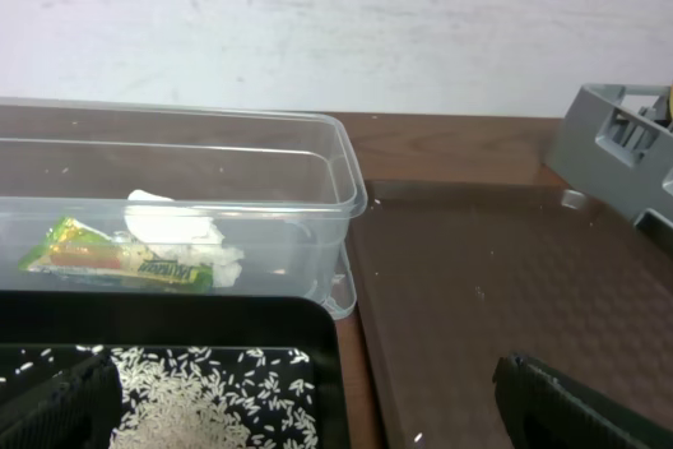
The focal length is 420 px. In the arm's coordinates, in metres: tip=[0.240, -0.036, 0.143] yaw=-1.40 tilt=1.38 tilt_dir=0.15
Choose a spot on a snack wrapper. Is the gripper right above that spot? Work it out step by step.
Snack wrapper: pixel (89, 257)
Going straight down, the gripper lands: below the image
Error right in the image ≈ -0.124 m
Error up in the image ≈ 0.135 m
Image right, in the arm's axes = (cos(yaw), sin(yaw)) = (cos(-1.40), sin(-1.40)) = (0.170, -0.985)
Image up, in the arm's axes = (-sin(yaw), cos(yaw)) = (0.985, 0.170)
Move = error right * image right + error up * image up = -0.124 * (0.170, -0.985) + 0.135 * (0.985, 0.170) = (0.112, 0.145) m
New position = tip + move = (0.240, -0.036) + (0.112, 0.145) = (0.352, 0.109) m
Distance to move = sqrt(0.112^2 + 0.145^2) = 0.183 m
Lined up (within 0.02 m)? 0.183 >= 0.02, so no
